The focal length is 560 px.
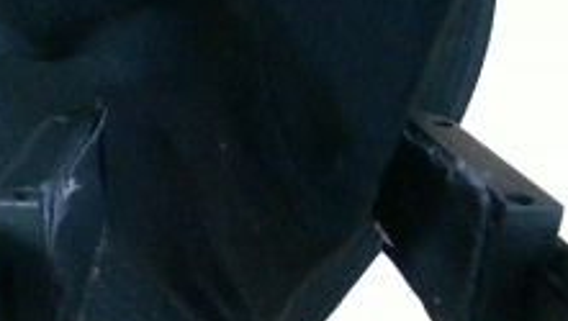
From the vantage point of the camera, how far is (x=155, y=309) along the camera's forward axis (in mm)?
178

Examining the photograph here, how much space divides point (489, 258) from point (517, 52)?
0.188 meters

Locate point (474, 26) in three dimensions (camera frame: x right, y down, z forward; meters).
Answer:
(0.070, -0.051, 0.221)

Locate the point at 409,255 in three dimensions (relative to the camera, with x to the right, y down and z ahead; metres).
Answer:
(0.020, 0.015, 0.096)

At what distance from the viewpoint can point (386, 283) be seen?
22.6cm

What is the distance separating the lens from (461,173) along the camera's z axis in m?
0.083

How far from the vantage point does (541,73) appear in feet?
0.811

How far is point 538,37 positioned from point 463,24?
0.046m

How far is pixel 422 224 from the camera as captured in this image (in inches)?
3.61

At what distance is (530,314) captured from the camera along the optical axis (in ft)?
0.263

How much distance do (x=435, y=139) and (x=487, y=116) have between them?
15.8 cm

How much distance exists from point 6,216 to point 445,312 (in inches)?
2.46

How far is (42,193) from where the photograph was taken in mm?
69

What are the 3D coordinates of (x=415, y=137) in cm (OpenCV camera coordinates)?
(2.1, -0.4, 9.6)

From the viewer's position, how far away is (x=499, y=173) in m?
0.082

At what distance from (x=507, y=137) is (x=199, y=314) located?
0.472ft

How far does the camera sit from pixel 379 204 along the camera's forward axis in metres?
0.109
